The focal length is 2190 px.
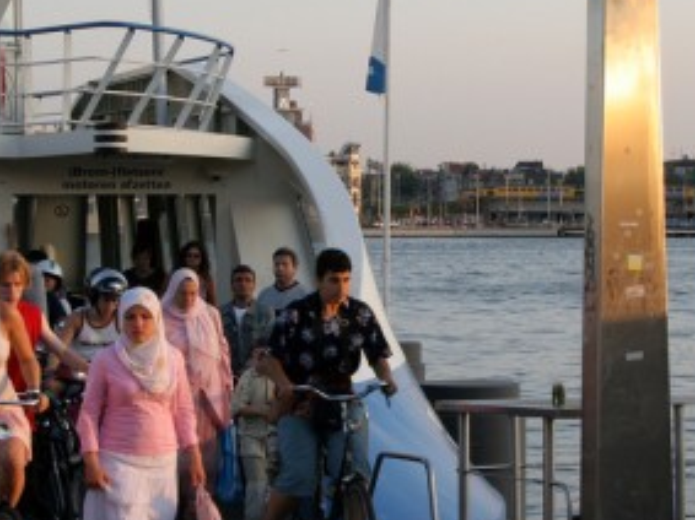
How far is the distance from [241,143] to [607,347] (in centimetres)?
817

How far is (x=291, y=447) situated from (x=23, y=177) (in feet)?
25.2

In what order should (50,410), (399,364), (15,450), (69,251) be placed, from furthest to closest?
(69,251) → (399,364) → (50,410) → (15,450)

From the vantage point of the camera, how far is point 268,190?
701 inches

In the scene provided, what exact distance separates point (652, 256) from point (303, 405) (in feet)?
5.59

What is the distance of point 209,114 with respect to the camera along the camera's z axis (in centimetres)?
1767

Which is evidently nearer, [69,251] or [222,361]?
[222,361]

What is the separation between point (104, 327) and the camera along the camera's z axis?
1222cm

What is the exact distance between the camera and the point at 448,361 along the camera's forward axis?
52072 mm

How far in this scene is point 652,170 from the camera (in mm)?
9658

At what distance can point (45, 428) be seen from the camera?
11642 millimetres

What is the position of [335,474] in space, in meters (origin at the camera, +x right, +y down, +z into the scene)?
(-0.06, 0.98, 10.01)

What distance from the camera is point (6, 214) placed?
17.1 m

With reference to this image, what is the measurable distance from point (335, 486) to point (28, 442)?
1.59m

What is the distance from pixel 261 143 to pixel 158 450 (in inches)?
349

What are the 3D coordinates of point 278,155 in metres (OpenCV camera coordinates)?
(-0.55, -0.83, 17.43)

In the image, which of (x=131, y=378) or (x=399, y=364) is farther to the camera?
(x=399, y=364)

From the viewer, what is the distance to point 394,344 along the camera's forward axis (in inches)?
657

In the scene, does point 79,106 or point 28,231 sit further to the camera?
point 79,106

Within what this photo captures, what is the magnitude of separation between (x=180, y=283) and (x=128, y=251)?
8.25 meters

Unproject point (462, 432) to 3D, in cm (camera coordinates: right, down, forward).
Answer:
(57, 86, 1083)

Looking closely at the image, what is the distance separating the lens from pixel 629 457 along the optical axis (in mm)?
9628

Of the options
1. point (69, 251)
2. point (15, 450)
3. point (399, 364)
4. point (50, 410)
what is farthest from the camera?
point (69, 251)
